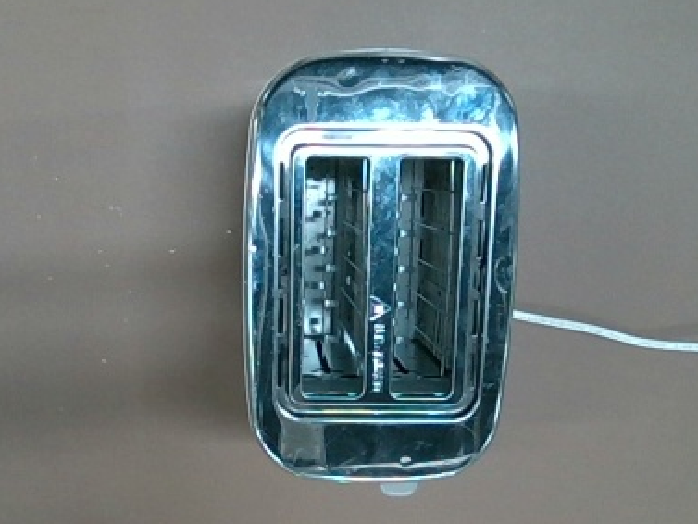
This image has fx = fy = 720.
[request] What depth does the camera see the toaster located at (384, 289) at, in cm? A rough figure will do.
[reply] 41
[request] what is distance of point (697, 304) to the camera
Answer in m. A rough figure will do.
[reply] 0.62
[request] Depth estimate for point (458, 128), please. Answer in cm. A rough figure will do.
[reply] 41
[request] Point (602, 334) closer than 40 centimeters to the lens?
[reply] No.
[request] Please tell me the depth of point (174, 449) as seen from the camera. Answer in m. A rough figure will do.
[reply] 0.59
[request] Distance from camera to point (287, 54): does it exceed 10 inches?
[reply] Yes.
